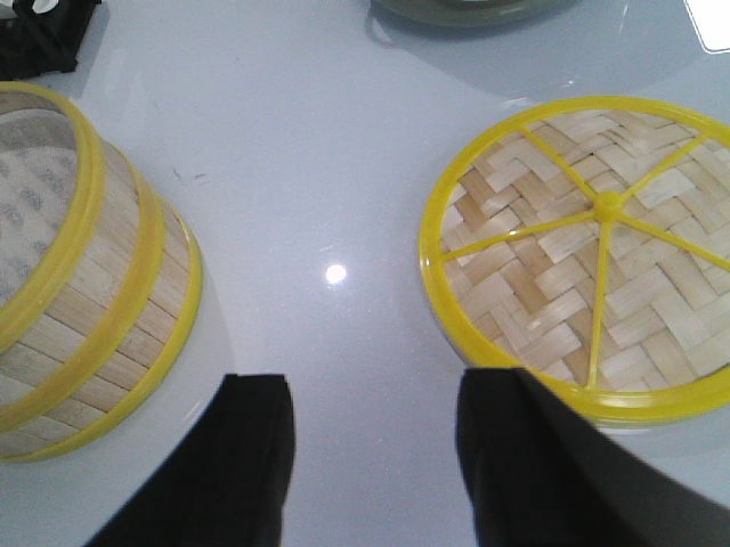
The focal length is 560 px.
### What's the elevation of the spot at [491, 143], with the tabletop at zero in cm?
2.2 cm.

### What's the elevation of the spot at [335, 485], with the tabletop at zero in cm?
0.0 cm.

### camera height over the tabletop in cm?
33.2 cm.

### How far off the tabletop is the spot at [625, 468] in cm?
24.7 cm.

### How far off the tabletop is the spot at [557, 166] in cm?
3.6 cm.

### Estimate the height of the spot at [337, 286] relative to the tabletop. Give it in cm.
0.0 cm.

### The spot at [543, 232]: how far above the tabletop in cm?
3.7 cm.

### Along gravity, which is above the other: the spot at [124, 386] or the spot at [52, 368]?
The spot at [52, 368].

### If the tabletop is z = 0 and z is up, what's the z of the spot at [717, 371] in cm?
2.3 cm.

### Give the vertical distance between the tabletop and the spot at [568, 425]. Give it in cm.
23.9 cm.

